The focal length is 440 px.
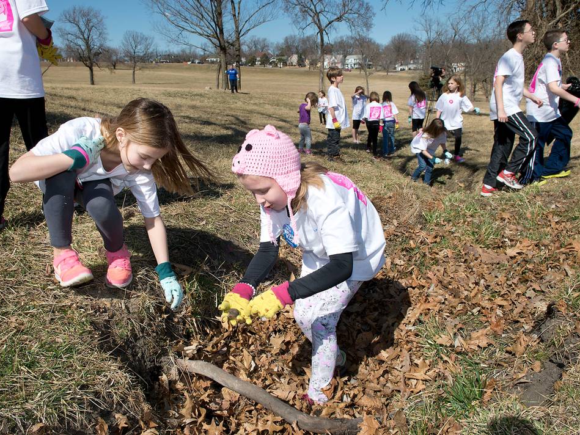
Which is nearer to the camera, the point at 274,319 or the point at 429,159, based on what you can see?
the point at 274,319

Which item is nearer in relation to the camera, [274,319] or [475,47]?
[274,319]

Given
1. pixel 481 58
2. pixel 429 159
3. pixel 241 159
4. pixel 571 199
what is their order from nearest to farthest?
pixel 241 159 < pixel 571 199 < pixel 429 159 < pixel 481 58

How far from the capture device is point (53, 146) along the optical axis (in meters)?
2.53

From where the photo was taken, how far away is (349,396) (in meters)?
3.04

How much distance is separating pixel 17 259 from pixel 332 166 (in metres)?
6.04

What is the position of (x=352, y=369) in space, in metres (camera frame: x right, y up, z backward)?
(0.47, -1.14, -3.32)

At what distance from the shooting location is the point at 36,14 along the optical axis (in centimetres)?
307

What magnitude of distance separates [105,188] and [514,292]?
127 inches

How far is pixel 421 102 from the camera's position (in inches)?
438

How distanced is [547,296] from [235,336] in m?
2.47

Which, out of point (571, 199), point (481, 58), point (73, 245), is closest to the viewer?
point (73, 245)

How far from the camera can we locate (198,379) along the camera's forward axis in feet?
9.82

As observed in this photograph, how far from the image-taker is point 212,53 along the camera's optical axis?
100ft

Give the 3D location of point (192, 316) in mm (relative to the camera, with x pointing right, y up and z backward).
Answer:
(-738, -748, -3293)

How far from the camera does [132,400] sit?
2.44 meters

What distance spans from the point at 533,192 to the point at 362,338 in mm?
3407

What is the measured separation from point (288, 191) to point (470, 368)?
71.6 inches

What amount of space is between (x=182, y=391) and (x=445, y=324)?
6.66 feet

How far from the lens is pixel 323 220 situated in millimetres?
2216

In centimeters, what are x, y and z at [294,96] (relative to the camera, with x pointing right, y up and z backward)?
(26, 671, -2451)

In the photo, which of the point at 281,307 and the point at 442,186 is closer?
the point at 281,307

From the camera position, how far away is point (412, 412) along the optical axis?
2.75 meters
